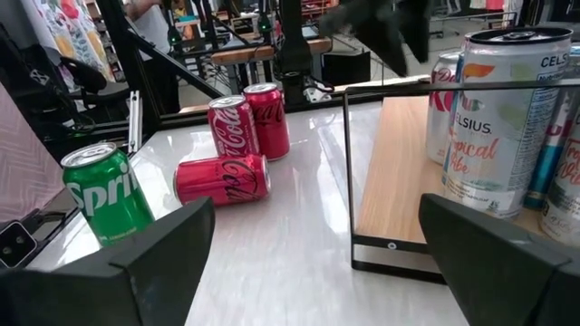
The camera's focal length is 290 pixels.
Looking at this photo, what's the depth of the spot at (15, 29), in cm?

230.5 cm

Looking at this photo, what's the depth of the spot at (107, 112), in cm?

250.2 cm

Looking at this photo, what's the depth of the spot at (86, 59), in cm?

286.8 cm

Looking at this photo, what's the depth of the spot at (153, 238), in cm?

7.2 cm

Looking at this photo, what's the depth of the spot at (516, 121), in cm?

19.8 cm

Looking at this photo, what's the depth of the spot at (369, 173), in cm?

36.0 cm

